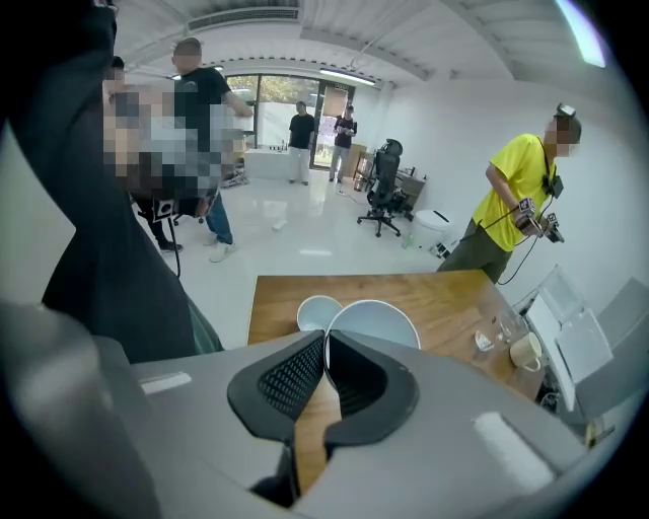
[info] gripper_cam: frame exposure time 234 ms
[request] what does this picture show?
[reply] a gripper's view of a wooden table with white containers and a mug on it, in a white room with several people standing around.
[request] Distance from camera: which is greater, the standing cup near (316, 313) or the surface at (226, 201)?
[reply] The surface at (226, 201)
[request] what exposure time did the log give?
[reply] the log gave an exposure time of 234 ms.
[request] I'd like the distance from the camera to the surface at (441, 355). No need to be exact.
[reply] 27 centimetres
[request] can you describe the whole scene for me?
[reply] it's a bright white room seen through a wide fisheye lens, with black gripper jaws in front of a wooden table holding white round containers and a mug. a man in a yellow shirt stands on the right holding some gadgets, and more people are standing around further back. there's a black office chair near the back and big windows behind it.
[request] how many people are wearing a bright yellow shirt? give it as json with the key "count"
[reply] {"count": 1}
